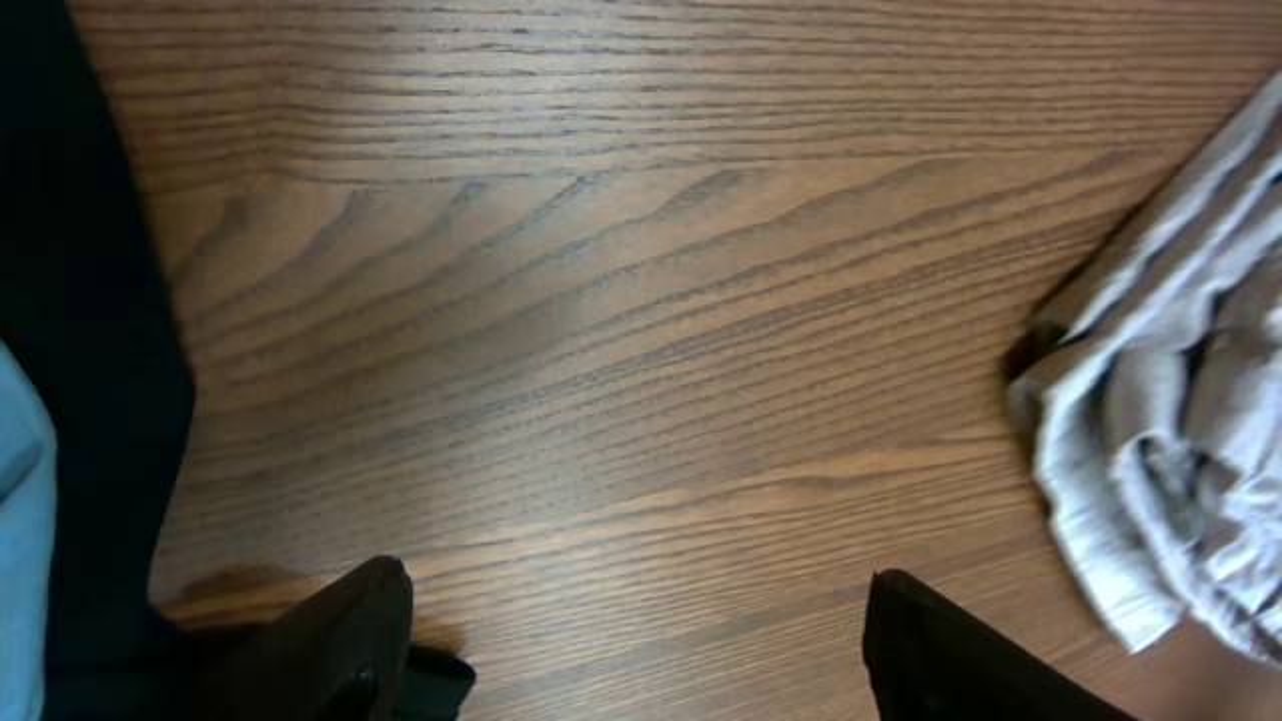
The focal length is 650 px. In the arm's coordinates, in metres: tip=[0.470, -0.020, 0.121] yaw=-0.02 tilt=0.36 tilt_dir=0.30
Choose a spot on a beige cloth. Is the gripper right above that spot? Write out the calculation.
Beige cloth: at (1146, 403)
Spot straight below the gripper: (505, 340)
Offset right in the image: about 0.290 m
Offset up in the image: about -0.052 m
Image right, in the arm's axes = (cos(yaw), sin(yaw)) = (cos(-0.02), sin(-0.02)) = (1.000, -0.020)
Image up, in the arm's axes = (-sin(yaw), cos(yaw)) = (0.020, 1.000)
Move = offset right * image right + offset up * image up = 0.290 * (1.000, -0.020) + (-0.052) * (0.020, 1.000) = (0.289, -0.058) m
New position = tip + move = (0.470, -0.020) + (0.289, -0.058) = (0.759, -0.078) m
Distance to move = sqrt(0.289^2 + (-0.058)^2) = 0.295 m
Lined up (within 0.02 m)? 0.295 >= 0.02, so no
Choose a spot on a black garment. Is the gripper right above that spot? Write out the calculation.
Black garment: at (87, 323)
Spot straight below the gripper: (505, 340)
Offset right in the image: about -0.105 m
Offset up in the image: about 0.017 m
Image right, in the arm's axes = (cos(yaw), sin(yaw)) = (cos(-0.02), sin(-0.02)) = (1.000, -0.020)
Image up, in the arm's axes = (-sin(yaw), cos(yaw)) = (0.020, 1.000)
Move = offset right * image right + offset up * image up = -0.105 * (1.000, -0.020) + 0.017 * (0.020, 1.000) = (-0.105, 0.019) m
New position = tip + move = (0.470, -0.020) + (-0.105, 0.019) = (0.365, -0.001) m
Distance to move = sqrt((-0.105)^2 + 0.019^2) = 0.107 m
Lined up (within 0.02 m)? 0.107 >= 0.02, so no
